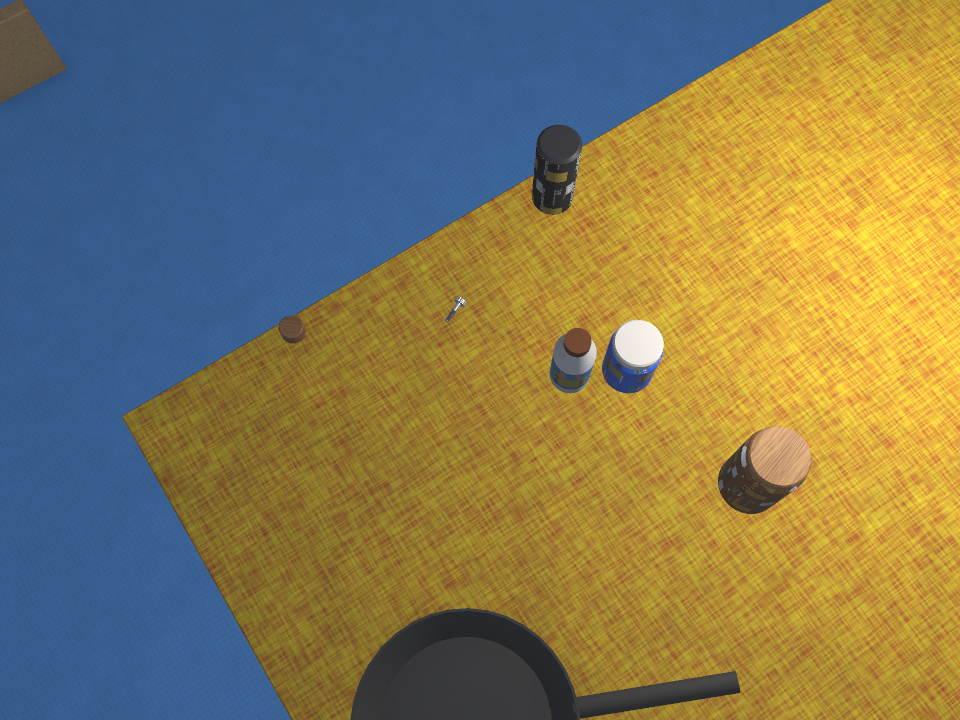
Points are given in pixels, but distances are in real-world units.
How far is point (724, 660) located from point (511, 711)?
24.1 cm

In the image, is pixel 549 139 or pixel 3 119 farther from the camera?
pixel 3 119

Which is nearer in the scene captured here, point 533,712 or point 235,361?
point 533,712

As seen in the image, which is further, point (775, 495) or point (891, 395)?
point (891, 395)

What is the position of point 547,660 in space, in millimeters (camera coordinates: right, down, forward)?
(72, 321, 1094)

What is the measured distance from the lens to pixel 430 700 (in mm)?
1108

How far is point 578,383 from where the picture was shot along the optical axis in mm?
1193

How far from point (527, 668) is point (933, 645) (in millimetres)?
450

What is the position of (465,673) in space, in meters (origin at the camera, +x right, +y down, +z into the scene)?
(-0.016, 0.343, 1.117)

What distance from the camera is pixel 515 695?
1110mm

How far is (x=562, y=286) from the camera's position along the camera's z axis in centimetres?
127.2

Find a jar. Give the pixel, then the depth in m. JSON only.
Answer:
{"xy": [632, 356], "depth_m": 1.137}

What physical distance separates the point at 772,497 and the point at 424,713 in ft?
1.44

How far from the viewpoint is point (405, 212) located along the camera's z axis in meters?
2.27

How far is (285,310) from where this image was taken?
2.19m

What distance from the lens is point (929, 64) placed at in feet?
4.51

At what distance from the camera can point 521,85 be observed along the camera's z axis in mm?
2378

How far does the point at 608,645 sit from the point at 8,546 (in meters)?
1.41
